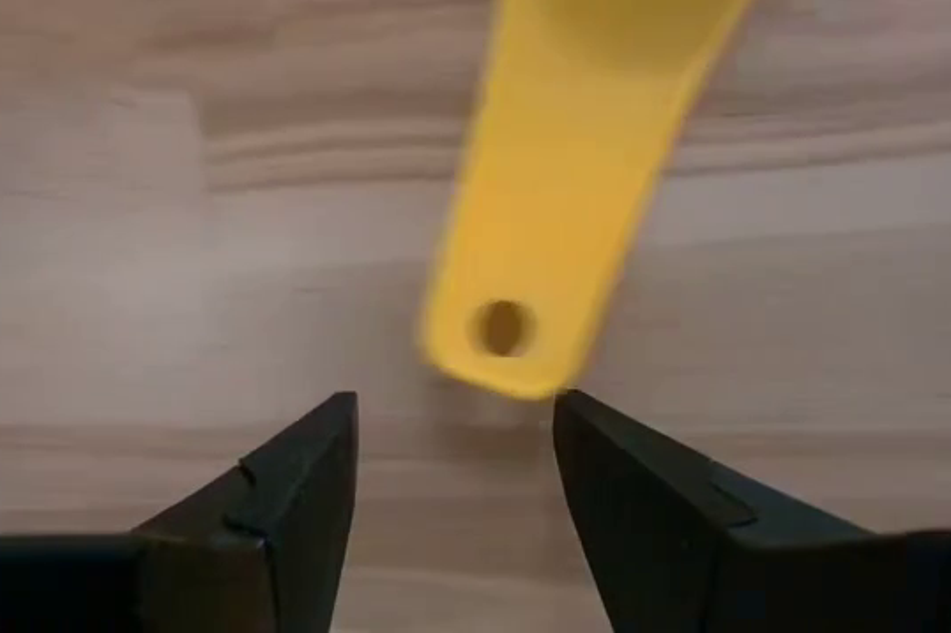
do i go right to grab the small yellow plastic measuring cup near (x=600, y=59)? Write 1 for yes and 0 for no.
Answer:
1
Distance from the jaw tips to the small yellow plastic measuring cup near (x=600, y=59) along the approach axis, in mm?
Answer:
17 mm or so.
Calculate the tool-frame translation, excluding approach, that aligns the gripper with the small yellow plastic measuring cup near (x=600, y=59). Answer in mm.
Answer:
It's 24 mm to the right and 63 mm up.
